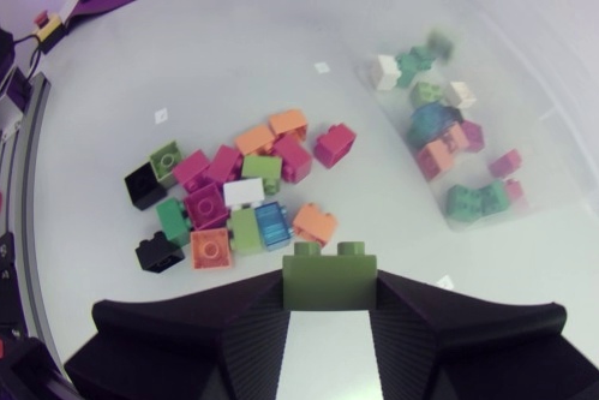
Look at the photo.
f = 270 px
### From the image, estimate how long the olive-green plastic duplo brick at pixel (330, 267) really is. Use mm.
around 33 millimeters

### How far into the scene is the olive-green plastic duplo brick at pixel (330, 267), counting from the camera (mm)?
The olive-green plastic duplo brick at pixel (330, 267) sits about 92 millimeters away.

